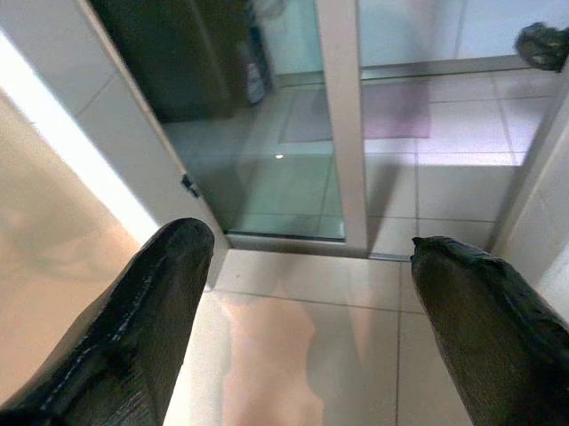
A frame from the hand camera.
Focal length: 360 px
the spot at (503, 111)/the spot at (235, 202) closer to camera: The spot at (235, 202)
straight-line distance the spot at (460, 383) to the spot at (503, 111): 47.5 inches
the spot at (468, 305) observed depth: 2.9 inches
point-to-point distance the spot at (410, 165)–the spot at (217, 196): 22.1 inches
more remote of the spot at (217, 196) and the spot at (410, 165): The spot at (410, 165)
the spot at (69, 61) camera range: 20.4 inches
